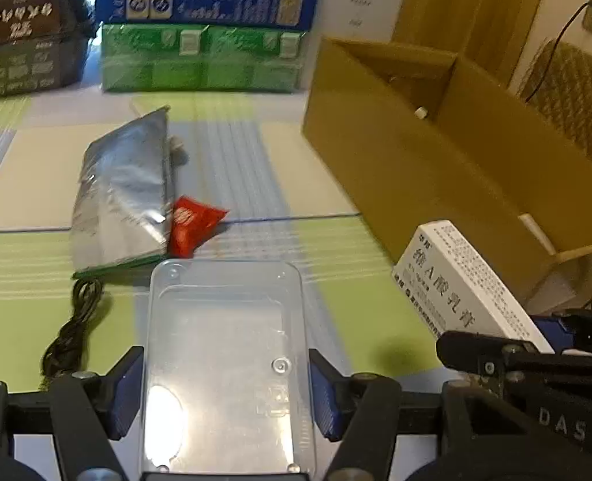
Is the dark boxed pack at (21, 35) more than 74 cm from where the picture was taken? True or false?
False.

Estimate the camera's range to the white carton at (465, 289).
19.2 cm.

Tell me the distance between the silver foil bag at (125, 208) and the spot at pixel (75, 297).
7.7 cm.

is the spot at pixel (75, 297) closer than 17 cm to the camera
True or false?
False.

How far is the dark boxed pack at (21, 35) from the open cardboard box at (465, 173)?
49.7 cm.

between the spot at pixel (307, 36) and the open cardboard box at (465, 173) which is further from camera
The spot at pixel (307, 36).

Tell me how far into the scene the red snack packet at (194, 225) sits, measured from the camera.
34.3 cm.

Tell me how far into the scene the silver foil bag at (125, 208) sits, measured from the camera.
30.4 cm.

